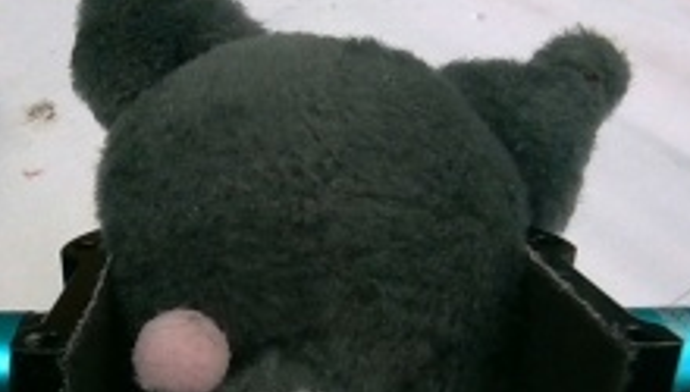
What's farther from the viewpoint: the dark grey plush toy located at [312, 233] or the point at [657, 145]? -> The point at [657, 145].
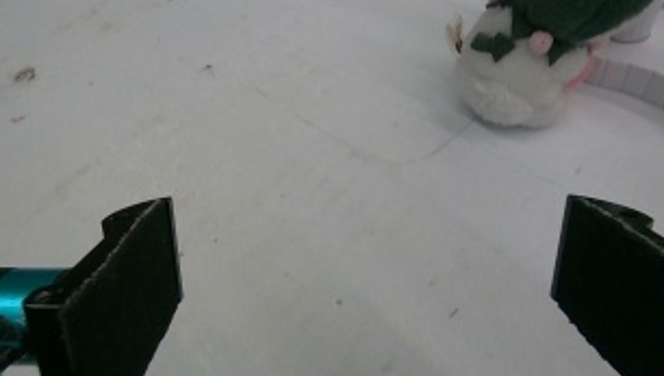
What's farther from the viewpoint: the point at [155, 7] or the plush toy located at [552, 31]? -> The point at [155, 7].
